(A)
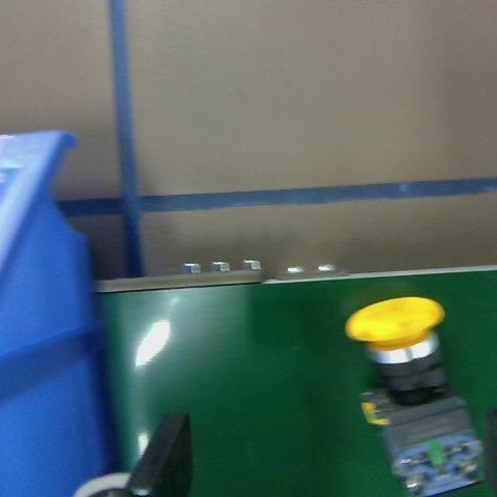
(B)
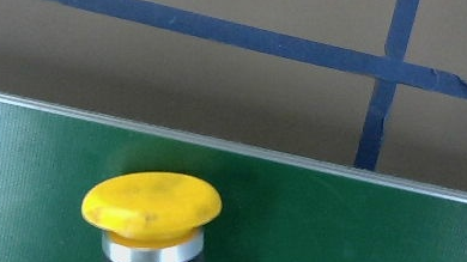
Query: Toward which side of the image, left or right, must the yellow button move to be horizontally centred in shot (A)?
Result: left
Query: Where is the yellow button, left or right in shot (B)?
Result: left
